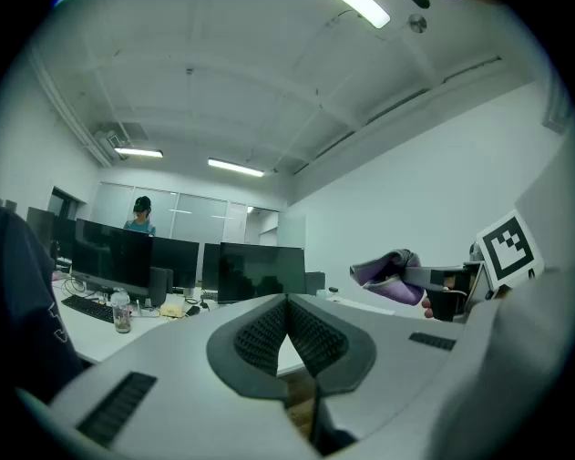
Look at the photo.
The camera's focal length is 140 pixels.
[INFO] which farther pixel (282, 158) vs pixel (207, 285): Pixel (282, 158).
[INFO] farther item, pixel (313, 171) vs the cloth at (389, 273): Pixel (313, 171).
[INFO] 3D dist pixel (182, 131) to pixel (264, 346): 13.7 ft.
[INFO] estimated depth of pixel (182, 131): 7.8 ft.
[INFO] distance camera to pixel (243, 185): 12.0 ft.
[INFO] pixel (240, 172) range from camera: 12.0 ft.
[INFO] dist the cloth at (389, 273) to pixel (313, 171): 12.1 ft.
